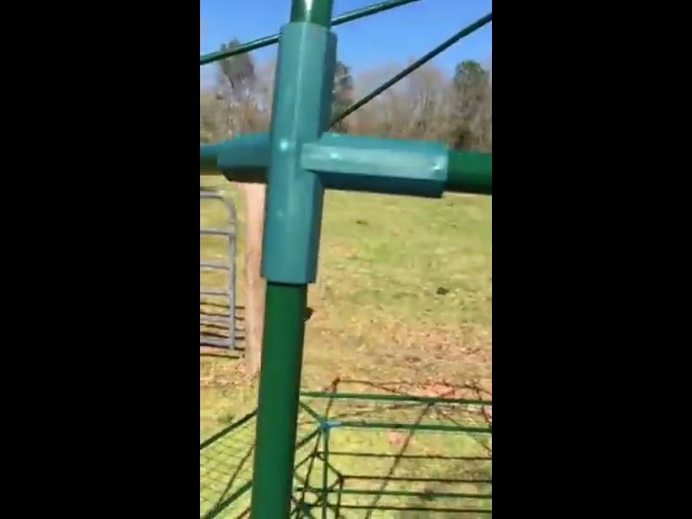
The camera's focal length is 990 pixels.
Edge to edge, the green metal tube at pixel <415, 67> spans 2 cm.
